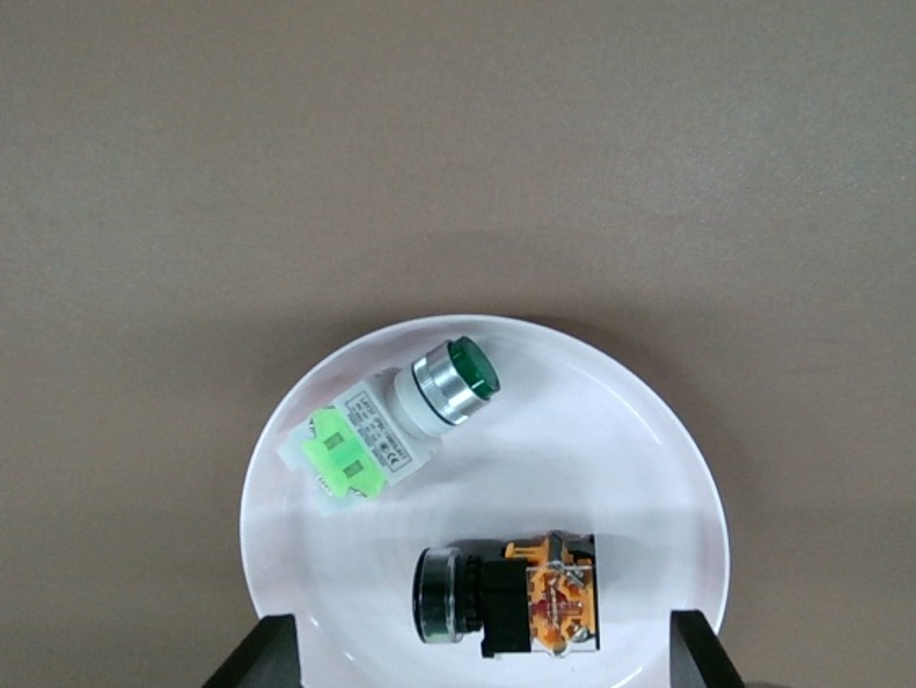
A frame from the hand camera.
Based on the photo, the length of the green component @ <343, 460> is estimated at 3.4 centimeters.
